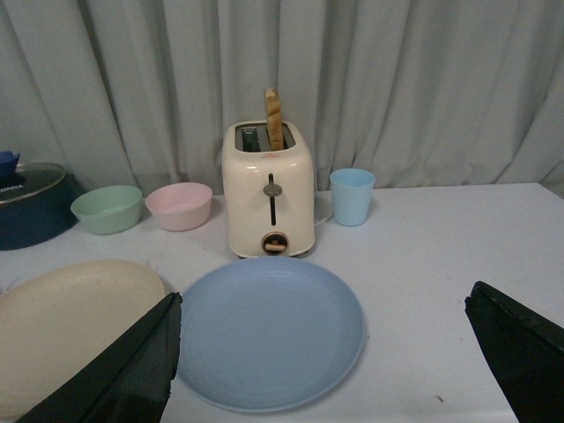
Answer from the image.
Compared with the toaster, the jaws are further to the right in the image.
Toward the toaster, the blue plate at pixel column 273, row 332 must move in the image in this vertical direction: up.
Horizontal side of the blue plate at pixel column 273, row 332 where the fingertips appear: right
